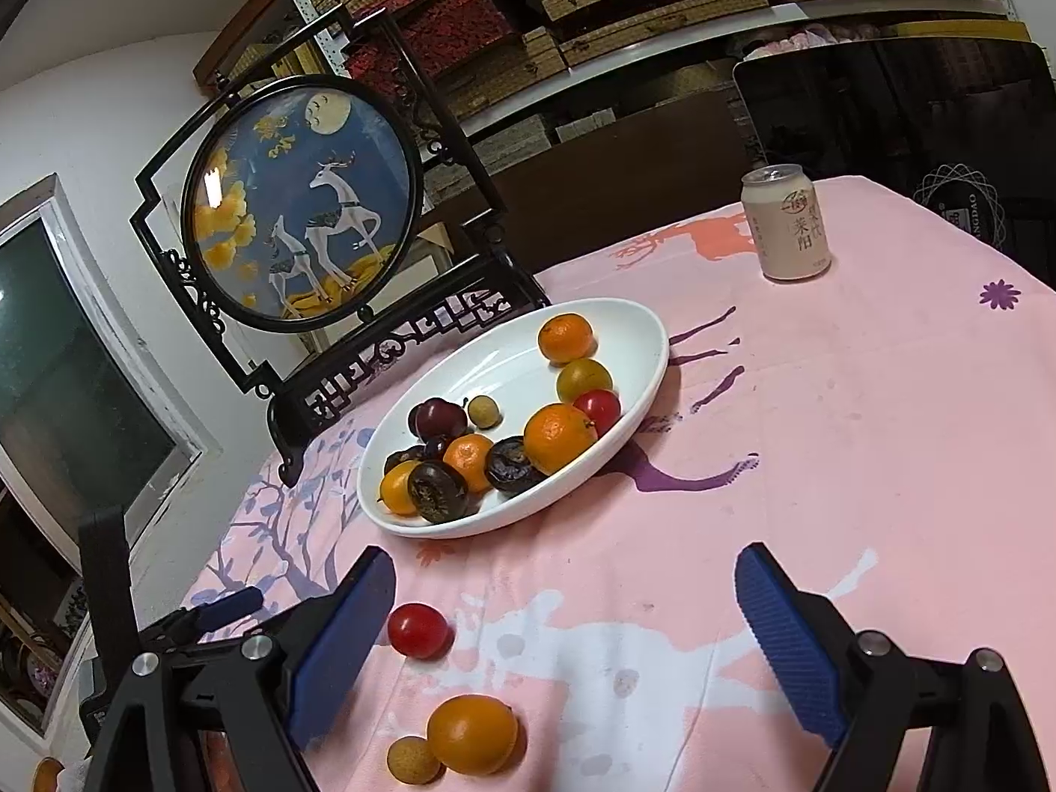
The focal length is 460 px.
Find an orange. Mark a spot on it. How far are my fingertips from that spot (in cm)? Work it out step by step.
Where the fingertips would meet: pixel (572, 551), depth ≈ 12.9 cm
Orange: pixel (560, 433), depth ≈ 24.2 cm
Forward = object depth - fingertip depth = 24.2 - 12.9 = 11.3 cm
Right of the fingertips ≈ -0.6 cm
Down from the fingertips ≈ -3.2 cm
Total distance = √(forward² + right² + down²) = √(11.3² + (-0.6)² + (-3.2)²) = 11.8 cm
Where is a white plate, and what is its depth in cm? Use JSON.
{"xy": [501, 366], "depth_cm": 42.2}
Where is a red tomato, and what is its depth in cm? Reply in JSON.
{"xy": [418, 633], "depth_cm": 20.9}
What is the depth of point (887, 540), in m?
0.155
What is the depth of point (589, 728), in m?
0.157
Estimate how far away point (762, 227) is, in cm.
32.1
